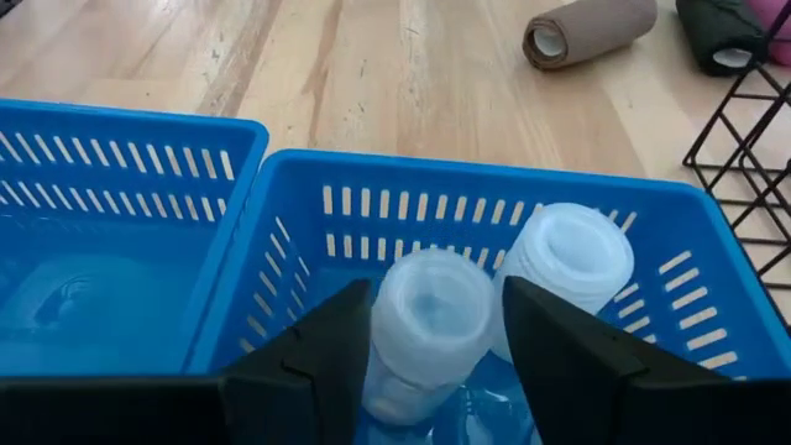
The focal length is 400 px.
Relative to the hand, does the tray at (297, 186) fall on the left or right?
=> left
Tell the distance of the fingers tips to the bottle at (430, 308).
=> 0.5 cm
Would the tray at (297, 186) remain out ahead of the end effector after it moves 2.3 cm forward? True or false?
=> true
